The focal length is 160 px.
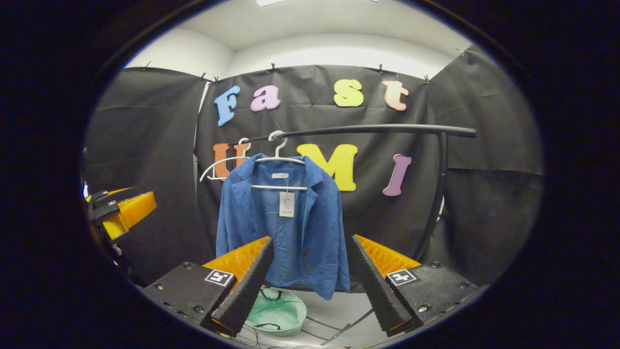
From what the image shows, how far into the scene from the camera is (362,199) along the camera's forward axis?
86.2 cm

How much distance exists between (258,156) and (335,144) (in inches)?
20.54

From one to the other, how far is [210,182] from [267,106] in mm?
684

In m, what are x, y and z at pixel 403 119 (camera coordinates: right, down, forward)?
(0.587, -0.423, 0.810)

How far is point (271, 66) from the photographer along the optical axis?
919 millimetres

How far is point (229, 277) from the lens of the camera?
64 mm

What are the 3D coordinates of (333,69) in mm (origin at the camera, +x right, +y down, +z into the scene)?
(154, -866, 832)

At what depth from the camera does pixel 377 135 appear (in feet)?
2.754

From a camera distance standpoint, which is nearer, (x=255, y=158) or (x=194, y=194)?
(x=255, y=158)

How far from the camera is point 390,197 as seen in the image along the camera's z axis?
862 mm

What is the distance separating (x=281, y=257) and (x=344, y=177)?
0.577 metres

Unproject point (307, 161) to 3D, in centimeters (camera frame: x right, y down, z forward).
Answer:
(-1.0, -5.4, 44.1)

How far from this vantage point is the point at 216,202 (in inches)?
35.57

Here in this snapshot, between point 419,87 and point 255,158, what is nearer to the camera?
point 255,158

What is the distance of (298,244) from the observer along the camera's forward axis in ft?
1.680

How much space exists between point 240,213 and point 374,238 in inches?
33.48

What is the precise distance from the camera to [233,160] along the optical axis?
0.885 meters

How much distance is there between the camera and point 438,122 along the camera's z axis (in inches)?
28.14

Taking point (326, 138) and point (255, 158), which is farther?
point (326, 138)

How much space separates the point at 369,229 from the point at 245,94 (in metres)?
1.330

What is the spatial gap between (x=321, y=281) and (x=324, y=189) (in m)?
0.415
